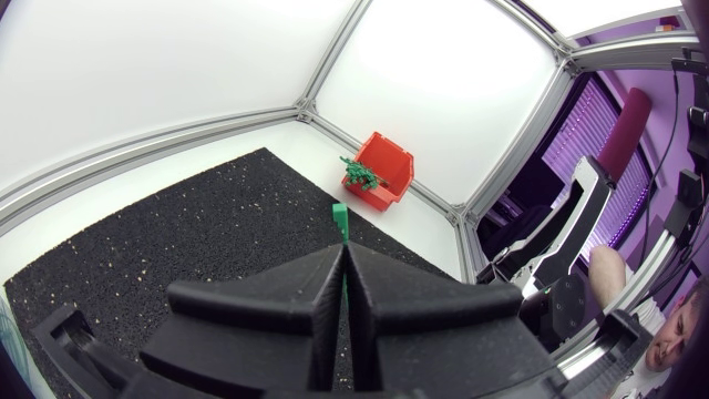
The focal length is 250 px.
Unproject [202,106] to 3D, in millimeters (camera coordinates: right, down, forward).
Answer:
(-305, -159, 462)

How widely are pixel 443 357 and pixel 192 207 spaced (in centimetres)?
37.6

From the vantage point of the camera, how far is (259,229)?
0.36 m

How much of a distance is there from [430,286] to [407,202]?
748mm

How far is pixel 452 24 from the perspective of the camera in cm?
66.3

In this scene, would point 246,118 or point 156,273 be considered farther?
point 246,118

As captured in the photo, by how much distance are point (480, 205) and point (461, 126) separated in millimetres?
285

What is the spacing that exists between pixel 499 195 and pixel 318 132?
68.2 cm

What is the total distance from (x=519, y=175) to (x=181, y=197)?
7.195 feet

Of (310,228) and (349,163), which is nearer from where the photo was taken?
(310,228)

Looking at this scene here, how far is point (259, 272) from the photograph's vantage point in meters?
0.30

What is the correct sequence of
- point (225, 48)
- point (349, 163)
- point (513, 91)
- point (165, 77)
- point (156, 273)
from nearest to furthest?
point (156, 273), point (165, 77), point (225, 48), point (349, 163), point (513, 91)

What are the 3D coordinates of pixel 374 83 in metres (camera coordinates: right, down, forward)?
(0.105, -0.332, 0.810)

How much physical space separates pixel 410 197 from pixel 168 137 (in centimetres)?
71.0

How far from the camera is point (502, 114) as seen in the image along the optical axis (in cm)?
71.1

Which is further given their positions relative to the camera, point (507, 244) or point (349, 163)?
point (507, 244)

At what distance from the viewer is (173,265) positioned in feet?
0.77

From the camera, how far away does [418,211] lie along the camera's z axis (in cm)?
75.9

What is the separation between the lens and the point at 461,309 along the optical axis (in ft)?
0.12

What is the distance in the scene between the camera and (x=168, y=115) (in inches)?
15.09

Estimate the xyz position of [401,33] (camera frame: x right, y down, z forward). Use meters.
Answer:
(0.192, -0.493, 0.725)

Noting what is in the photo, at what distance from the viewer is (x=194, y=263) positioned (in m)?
0.26

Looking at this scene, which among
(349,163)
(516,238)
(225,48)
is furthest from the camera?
(516,238)
